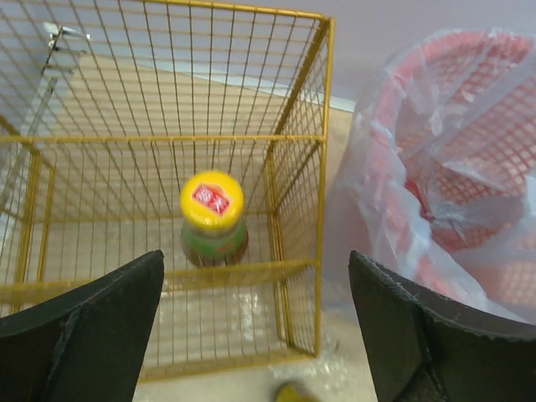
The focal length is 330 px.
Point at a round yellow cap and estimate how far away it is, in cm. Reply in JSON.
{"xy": [211, 196], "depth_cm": 17.4}
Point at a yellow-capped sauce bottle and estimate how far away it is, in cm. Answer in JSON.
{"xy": [213, 232], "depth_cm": 17.9}
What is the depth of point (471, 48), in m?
0.252
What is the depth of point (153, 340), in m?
0.342
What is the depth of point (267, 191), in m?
0.415
